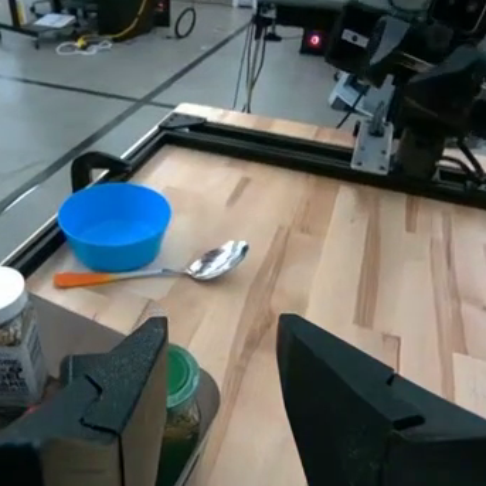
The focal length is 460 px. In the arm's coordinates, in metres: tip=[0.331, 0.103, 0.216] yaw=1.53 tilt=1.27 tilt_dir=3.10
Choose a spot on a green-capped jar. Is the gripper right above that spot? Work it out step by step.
Green-capped jar: pixel (182, 384)
Spot straight below the gripper: below the image
Gap right in the image ~ -0.008 m
Gap up in the image ~ 0.076 m
Image right, in the arm's axes = (cos(yaw), sin(yaw)) = (cos(1.53), sin(1.53)) = (0.041, 0.999)
Image up, in the arm's axes = (-sin(yaw), cos(yaw)) = (-0.999, 0.041)
Move = gap right * image right + gap up * image up = -0.008 * (0.041, 0.999) + 0.076 * (-0.999, 0.041) = (-0.076, -0.005) m
New position = tip + move = (0.331, 0.103) + (-0.076, -0.005) = (0.255, 0.098) m
Distance to move = sqrt((-0.076)**2 + (-0.005)**2) = 0.076 m
Lined up (within 0.02 m)? 0.076 >= 0.02, so no
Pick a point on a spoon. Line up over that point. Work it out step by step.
Spoon: pixel (163, 271)
Spot straight below the gripper: below the image
Gap right in the image ~ -0.026 m
Gap up in the image ~ 0.298 m
Image right, in the arm's axes = (cos(yaw), sin(yaw)) = (cos(1.53), sin(1.53)) = (0.041, 0.999)
Image up, in the arm's axes = (-sin(yaw), cos(yaw)) = (-0.999, 0.041)
Move = gap right * image right + gap up * image up = -0.026 * (0.041, 0.999) + 0.298 * (-0.999, 0.041) = (-0.299, -0.014) m
New position = tip + move = (0.331, 0.103) + (-0.299, -0.014) = (0.032, 0.089) m
Distance to move = sqrt((-0.299)**2 + (-0.014)**2) = 0.299 m
Already lined up (within 0.02 m)? 0.299 >= 0.02, so no
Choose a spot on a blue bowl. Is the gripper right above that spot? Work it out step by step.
Blue bowl: pixel (115, 225)
Spot straight below the gripper: below the image
Gap right in the image ~ -0.084 m
Gap up in the image ~ 0.365 m
Image right, in the arm's axes = (cos(yaw), sin(yaw)) = (cos(1.53), sin(1.53)) = (0.041, 0.999)
Image up, in the arm's axes = (-sin(yaw), cos(yaw)) = (-0.999, 0.041)
Move = gap right * image right + gap up * image up = -0.084 * (0.041, 0.999) + 0.365 * (-0.999, 0.041) = (-0.368, -0.069) m
New position = tip + move = (0.331, 0.103) + (-0.368, -0.069) = (-0.037, 0.034) m
Distance to move = sqrt((-0.368)**2 + (-0.069)**2) = 0.374 m
Lined up (within 0.02 m)? 0.374 >= 0.02, so no
